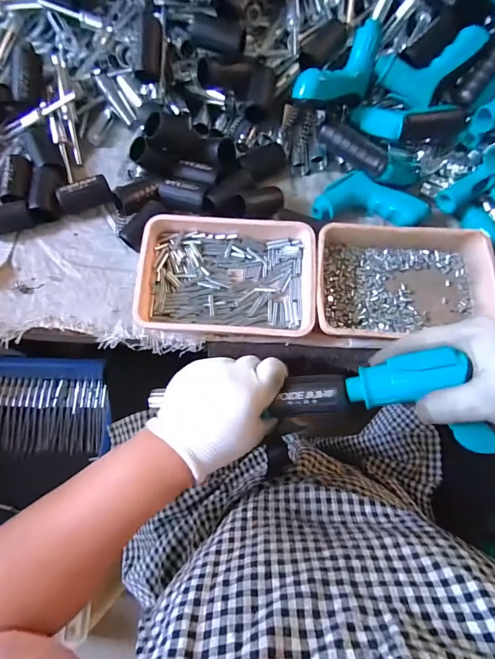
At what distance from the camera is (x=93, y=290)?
0.45 meters

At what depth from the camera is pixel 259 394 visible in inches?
11.05

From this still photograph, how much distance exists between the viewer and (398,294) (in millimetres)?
443

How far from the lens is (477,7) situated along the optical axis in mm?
461

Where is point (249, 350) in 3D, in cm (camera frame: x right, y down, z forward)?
(0.2, 2.5, 42.9)

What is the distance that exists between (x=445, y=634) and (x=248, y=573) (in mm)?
114

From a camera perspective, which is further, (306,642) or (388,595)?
(388,595)

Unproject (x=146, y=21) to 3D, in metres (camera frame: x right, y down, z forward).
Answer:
(-0.119, -0.365, 0.430)

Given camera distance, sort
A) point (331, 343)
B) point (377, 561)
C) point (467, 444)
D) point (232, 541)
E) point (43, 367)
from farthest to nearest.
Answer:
point (43, 367) → point (331, 343) → point (467, 444) → point (232, 541) → point (377, 561)

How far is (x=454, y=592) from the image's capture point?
21.7 cm

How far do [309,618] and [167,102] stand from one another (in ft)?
1.84

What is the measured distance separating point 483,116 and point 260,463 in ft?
1.76

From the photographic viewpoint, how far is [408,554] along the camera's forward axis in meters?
0.25

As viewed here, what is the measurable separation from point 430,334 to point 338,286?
0.19 meters

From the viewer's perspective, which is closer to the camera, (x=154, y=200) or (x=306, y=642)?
(x=306, y=642)

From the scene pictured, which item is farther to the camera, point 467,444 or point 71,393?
point 71,393

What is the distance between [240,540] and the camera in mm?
273

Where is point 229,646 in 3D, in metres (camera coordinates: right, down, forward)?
(-0.009, 0.170, 0.194)

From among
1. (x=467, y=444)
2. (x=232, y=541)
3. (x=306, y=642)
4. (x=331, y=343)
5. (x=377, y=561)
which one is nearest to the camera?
(x=306, y=642)

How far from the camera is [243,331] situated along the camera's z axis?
0.41 metres

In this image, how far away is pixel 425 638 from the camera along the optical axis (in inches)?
7.53

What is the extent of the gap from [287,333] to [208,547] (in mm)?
215

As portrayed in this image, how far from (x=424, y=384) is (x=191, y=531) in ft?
1.00
